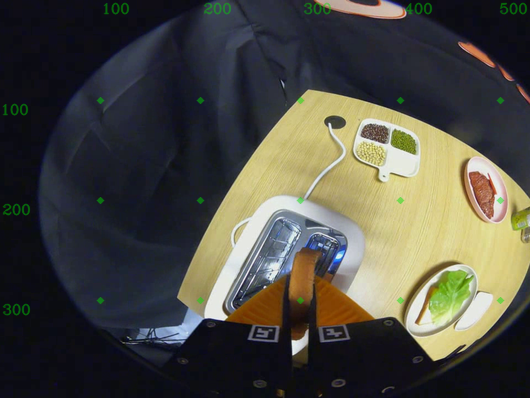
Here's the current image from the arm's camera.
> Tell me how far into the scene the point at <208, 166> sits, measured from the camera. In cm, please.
About 78.3 cm
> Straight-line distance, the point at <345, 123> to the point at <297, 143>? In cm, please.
About 14.8 cm
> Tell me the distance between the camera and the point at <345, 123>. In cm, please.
About 40.2 cm
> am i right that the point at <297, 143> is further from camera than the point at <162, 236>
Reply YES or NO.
NO
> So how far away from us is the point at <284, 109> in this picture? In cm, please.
About 78.9 cm
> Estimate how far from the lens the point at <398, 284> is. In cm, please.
About 23.1 cm
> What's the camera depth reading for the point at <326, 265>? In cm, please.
About 15.5 cm
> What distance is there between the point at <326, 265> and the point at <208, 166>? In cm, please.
About 74.4 cm
